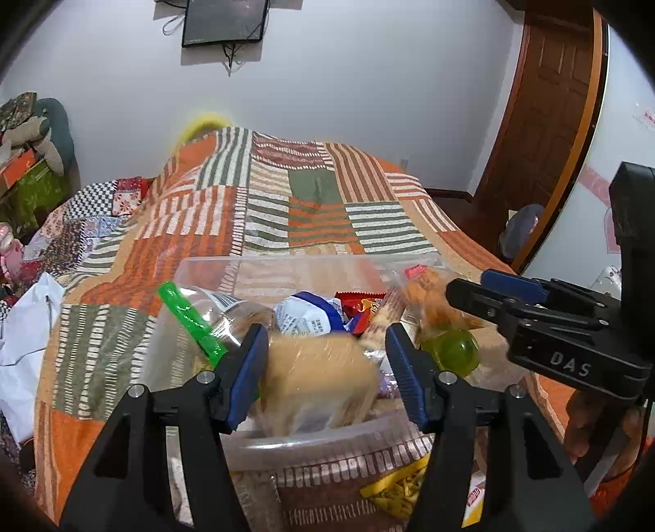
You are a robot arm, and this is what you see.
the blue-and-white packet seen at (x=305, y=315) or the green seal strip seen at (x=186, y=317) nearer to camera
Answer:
The green seal strip.
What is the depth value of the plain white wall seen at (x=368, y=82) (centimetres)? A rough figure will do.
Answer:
Roughly 116 cm.
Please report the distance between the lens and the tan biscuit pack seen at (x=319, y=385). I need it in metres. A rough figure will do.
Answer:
Approximately 0.11 m.
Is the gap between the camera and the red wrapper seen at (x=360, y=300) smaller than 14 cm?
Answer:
No.
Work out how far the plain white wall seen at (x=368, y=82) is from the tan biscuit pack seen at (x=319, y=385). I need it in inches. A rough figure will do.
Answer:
Around 61 in.
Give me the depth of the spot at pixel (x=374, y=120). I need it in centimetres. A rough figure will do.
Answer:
Looks like 135 cm.
